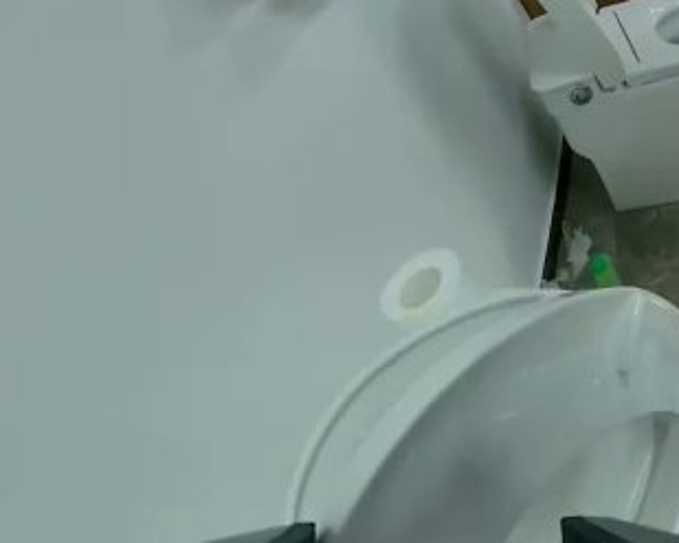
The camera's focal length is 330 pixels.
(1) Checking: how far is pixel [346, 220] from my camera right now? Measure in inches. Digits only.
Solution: 20
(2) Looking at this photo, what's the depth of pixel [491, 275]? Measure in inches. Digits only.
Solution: 28
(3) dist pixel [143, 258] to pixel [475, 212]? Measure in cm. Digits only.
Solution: 61
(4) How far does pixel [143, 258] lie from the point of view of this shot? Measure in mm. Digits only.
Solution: 368
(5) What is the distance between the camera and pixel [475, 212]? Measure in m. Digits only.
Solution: 0.69
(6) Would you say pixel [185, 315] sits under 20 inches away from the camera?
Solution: Yes
